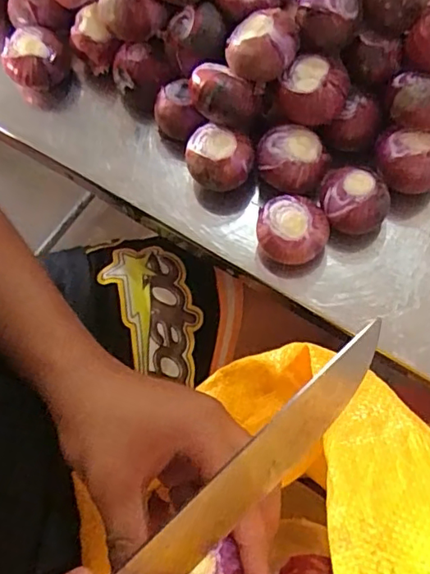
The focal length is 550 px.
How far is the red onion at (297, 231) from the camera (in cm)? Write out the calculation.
Edges: (256, 231), (329, 231)
Real span ≈ 5.7 cm
Apparent span = 329 - 256 = 73 px
Distance from the camera = focal length · real span / apparent span = 550 · 5.7 / 73 = 42.9 cm
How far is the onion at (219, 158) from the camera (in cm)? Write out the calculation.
Edges: (184, 157), (254, 157)
Real span ≈ 5.7 cm
Apparent span = 254 - 184 = 70 px
Distance from the camera = focal length · real span / apparent span = 550 · 5.7 / 70 = 44.8 cm
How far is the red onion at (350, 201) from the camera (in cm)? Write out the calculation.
Edges: (319, 200), (390, 200)
Real span ≈ 5.5 cm
Apparent span = 390 - 319 = 71 px
Distance from the camera = focal length · real span / apparent span = 550 · 5.5 / 71 = 42.6 cm
